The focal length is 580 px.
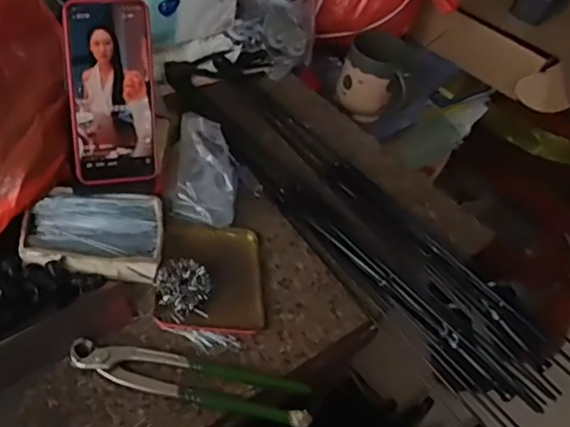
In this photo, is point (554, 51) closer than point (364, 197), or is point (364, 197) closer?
point (364, 197)

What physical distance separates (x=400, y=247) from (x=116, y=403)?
13.73 inches

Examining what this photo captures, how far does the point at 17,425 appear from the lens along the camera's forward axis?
41.5cm

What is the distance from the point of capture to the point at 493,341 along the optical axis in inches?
24.42

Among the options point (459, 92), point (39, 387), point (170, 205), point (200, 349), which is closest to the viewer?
point (39, 387)

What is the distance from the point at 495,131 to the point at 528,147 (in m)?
0.105

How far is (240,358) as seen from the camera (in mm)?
513

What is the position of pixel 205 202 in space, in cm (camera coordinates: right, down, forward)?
(-8.2, -1.0, 58.1)

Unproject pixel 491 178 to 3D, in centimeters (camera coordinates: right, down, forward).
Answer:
(56.8, -9.7, 180.2)

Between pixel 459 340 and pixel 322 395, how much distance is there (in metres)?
0.693

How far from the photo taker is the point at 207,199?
58.2 centimetres

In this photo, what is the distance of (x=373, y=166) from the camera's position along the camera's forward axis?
0.763 metres

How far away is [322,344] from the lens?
549 millimetres

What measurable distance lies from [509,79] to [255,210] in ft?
1.954

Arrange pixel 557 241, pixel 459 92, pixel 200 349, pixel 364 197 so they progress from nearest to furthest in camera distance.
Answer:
pixel 200 349 < pixel 364 197 < pixel 459 92 < pixel 557 241

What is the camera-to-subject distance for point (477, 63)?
3.524 ft

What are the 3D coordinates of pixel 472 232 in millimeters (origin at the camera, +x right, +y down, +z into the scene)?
(204, 22, 711)

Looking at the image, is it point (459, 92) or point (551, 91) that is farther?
point (459, 92)

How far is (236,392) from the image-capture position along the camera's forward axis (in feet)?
1.632

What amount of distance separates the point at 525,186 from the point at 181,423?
1.493 metres

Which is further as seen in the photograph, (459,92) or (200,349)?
(459,92)

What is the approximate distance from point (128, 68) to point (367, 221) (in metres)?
0.308

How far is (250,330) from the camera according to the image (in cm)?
53.7
